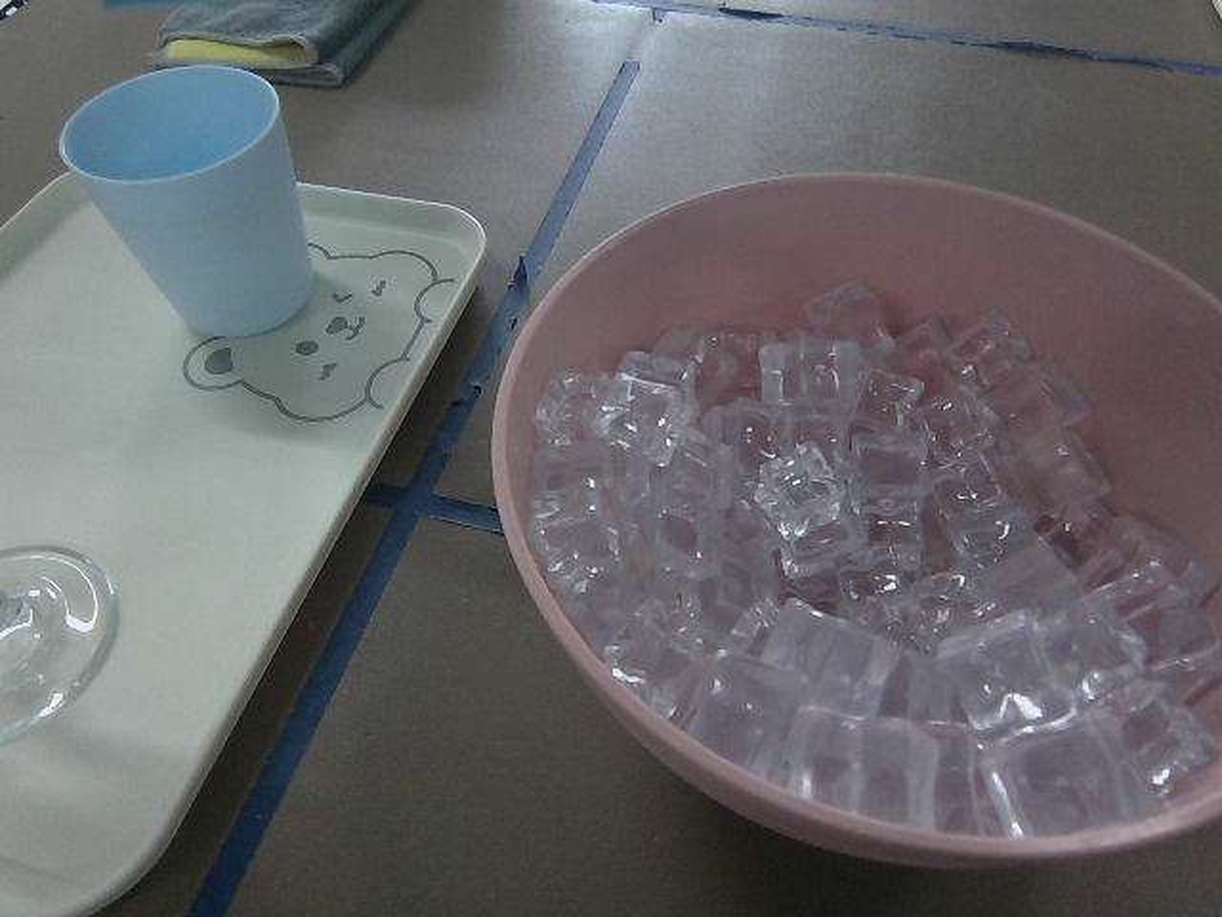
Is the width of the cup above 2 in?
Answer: yes
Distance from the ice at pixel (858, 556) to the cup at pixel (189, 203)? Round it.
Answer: about 10 in
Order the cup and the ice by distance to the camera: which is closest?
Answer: the ice
